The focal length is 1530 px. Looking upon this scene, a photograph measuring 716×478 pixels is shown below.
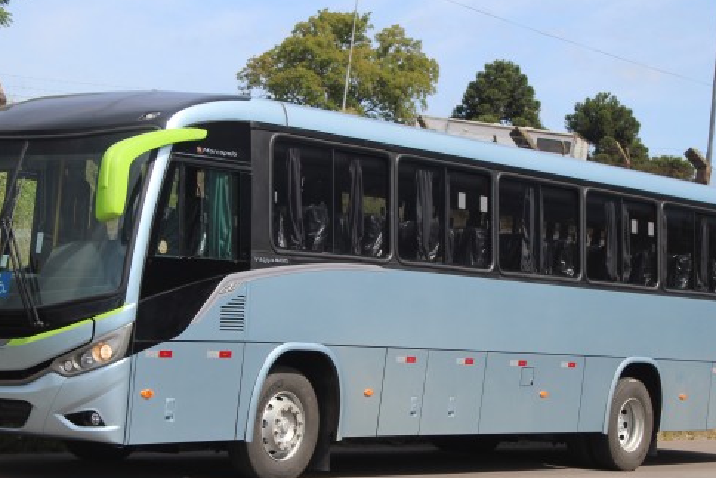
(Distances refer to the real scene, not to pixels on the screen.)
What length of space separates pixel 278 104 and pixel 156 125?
1.56 m

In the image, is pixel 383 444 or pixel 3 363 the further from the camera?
pixel 383 444

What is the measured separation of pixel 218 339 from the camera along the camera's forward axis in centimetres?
1226

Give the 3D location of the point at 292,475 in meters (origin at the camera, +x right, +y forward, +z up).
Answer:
(-0.56, 12.99, -2.00)

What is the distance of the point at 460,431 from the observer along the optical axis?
50.0 ft

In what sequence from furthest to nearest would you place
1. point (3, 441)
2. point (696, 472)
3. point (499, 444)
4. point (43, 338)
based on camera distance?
point (499, 444) → point (696, 472) → point (3, 441) → point (43, 338)

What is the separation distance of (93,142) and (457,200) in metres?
4.46

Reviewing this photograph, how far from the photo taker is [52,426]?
37.7 feet

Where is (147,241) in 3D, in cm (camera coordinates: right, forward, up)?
(-161, 1172, -2)

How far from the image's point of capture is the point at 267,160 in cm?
1290

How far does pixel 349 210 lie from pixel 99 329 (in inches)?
124

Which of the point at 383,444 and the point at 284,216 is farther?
the point at 383,444

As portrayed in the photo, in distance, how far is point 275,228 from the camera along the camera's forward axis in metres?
12.9

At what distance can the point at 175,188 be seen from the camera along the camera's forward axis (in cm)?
1204

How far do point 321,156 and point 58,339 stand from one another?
318cm

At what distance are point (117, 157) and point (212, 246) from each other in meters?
1.63

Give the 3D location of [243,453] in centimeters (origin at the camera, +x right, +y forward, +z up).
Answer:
(-94, 1261, -176)

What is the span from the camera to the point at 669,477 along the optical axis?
1717 centimetres

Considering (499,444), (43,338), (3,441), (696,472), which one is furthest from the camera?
(499,444)

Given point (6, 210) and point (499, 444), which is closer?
point (6, 210)

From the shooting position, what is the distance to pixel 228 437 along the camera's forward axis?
40.4 ft

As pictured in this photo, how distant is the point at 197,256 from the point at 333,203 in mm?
1852

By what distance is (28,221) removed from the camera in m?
12.0
